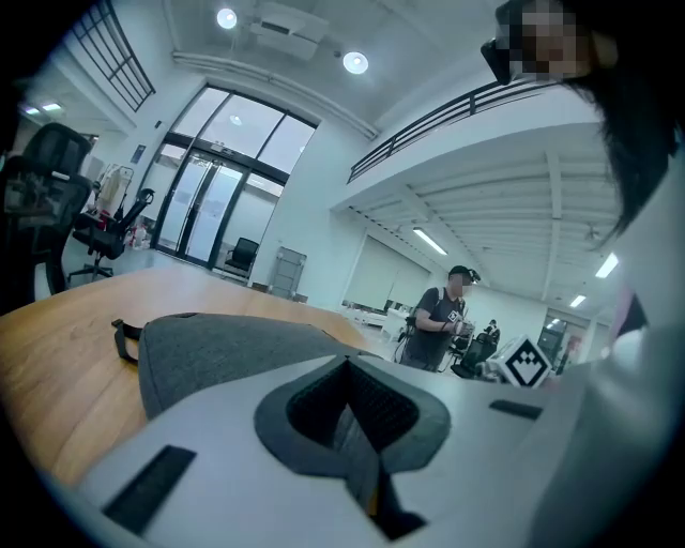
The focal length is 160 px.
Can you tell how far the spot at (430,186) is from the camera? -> Looking through the camera, the spot at (430,186) is about 213 centimetres away.
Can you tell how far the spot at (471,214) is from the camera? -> Looking through the camera, the spot at (471,214) is about 223 centimetres away.
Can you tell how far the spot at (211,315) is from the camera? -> Looking through the camera, the spot at (211,315) is about 18 centimetres away.
